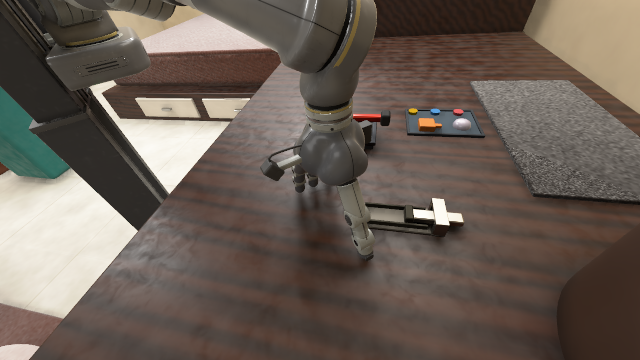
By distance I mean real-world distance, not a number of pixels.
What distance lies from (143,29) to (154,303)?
18.534 ft

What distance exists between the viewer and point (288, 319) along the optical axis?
33.4cm

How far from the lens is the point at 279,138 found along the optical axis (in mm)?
658

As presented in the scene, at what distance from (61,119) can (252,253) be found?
0.660m

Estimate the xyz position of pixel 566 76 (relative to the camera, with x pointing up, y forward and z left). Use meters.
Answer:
(0.327, 0.768, -0.779)

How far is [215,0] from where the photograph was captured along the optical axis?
272 mm

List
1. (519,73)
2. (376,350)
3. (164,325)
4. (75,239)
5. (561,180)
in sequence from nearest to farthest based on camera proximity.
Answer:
(376,350), (164,325), (561,180), (519,73), (75,239)

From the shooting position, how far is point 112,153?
0.735 m

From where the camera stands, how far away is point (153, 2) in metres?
0.401

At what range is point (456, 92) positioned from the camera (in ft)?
2.481

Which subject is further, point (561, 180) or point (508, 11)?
point (508, 11)

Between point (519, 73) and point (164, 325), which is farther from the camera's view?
point (519, 73)

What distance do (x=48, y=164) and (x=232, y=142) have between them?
2.293 meters

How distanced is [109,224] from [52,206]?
598 mm

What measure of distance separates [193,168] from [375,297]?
19.80 inches

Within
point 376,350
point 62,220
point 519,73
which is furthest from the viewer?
point 62,220

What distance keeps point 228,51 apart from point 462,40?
1.773 m

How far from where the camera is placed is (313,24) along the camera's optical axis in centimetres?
19.8

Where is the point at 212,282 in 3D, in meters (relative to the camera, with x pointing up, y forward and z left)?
(-0.161, 0.382, 0.169)

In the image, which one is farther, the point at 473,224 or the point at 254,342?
the point at 473,224

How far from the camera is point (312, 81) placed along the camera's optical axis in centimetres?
26.0

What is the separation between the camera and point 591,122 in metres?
0.573

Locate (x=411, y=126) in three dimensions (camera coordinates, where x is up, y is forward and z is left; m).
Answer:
(0.140, 0.637, -0.240)
